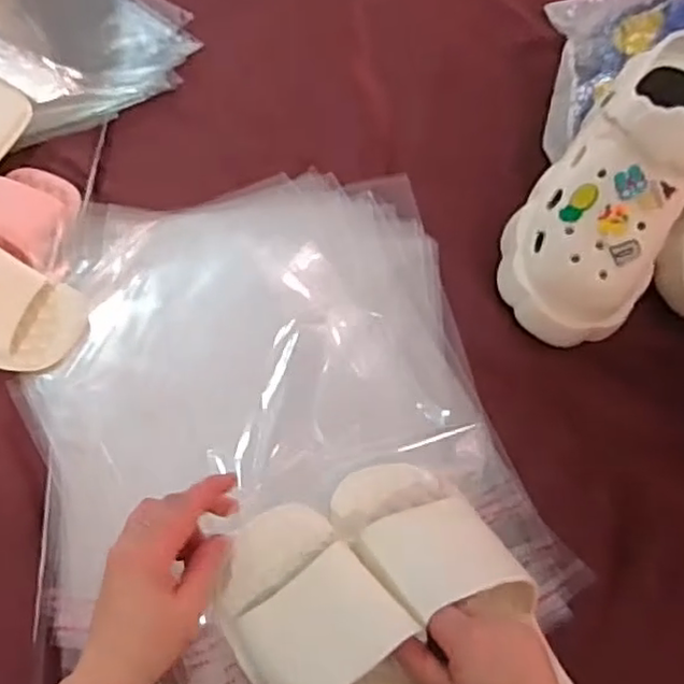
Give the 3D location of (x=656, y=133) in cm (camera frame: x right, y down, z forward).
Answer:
(23.8, -15.4, 62.1)

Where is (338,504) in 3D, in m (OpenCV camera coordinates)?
(-0.006, 0.126, 0.517)

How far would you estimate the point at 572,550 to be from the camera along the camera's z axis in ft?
1.818

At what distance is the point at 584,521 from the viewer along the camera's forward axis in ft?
1.862

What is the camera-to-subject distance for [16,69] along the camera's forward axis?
731 mm

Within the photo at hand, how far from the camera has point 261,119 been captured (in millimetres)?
840

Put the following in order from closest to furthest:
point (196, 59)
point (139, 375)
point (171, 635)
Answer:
point (171, 635) → point (139, 375) → point (196, 59)

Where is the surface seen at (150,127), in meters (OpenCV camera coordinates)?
(-0.218, -0.229, 0.786)

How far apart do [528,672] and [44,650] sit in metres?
0.331

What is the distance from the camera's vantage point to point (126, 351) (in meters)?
0.602

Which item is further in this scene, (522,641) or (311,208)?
(311,208)

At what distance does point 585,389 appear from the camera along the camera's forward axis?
25.17 inches

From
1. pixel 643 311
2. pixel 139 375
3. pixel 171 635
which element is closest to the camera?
pixel 171 635

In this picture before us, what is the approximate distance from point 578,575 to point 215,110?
0.620 metres

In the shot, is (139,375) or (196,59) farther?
(196,59)

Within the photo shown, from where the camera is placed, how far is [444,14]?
37.22 inches

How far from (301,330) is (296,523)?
0.228 m

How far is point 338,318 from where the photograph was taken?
2.191 ft

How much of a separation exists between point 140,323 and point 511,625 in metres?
0.400

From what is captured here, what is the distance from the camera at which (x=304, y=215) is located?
71.5 centimetres

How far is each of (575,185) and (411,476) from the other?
299mm

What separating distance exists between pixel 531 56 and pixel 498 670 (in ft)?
2.318

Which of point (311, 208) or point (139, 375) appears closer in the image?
point (139, 375)
